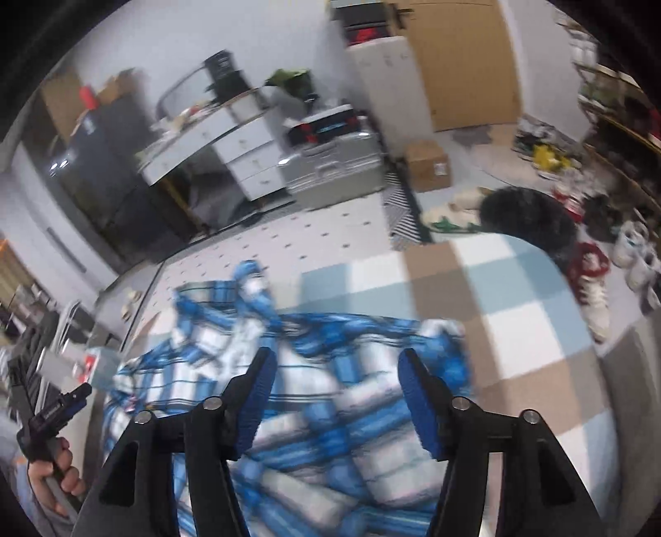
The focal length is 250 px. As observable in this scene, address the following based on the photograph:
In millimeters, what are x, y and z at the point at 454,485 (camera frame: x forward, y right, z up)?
(44, 29, -49)

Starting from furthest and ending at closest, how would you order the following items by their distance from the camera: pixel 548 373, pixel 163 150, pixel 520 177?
pixel 163 150 → pixel 520 177 → pixel 548 373

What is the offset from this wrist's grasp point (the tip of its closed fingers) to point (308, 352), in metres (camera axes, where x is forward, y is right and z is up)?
(0.105, -0.029, -0.025)

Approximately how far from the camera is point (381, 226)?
3.270ft

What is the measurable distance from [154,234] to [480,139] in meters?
2.348

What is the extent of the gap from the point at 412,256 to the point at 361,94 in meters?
1.425

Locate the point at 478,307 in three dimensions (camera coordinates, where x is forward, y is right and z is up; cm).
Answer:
(22.6, 13.9, -2.1)

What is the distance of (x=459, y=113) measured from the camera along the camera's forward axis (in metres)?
1.311

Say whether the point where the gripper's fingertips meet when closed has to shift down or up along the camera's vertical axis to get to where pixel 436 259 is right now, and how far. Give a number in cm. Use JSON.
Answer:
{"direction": "up", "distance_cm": 6.7}

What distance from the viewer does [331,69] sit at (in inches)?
44.09

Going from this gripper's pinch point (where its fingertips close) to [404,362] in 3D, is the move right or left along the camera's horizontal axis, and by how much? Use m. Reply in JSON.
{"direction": "right", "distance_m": 0.029}

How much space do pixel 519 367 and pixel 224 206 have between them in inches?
67.84

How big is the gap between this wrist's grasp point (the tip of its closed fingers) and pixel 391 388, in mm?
82

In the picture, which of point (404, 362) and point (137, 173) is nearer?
point (404, 362)

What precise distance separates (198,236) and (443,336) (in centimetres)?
188.0

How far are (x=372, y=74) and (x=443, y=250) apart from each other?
1076 mm

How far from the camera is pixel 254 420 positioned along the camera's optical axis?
0.264ft

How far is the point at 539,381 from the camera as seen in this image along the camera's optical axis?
15.8cm

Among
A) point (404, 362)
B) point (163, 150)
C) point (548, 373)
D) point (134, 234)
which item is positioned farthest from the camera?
point (134, 234)

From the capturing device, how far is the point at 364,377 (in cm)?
20.1

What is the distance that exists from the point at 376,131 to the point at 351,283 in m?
1.120

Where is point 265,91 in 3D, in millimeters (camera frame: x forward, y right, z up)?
(1151, -434, 1163)

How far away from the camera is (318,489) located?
157 millimetres

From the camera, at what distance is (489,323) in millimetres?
212

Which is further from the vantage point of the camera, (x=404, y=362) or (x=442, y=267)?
(x=442, y=267)

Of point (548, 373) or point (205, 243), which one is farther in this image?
point (205, 243)

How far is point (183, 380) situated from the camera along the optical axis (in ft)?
0.913
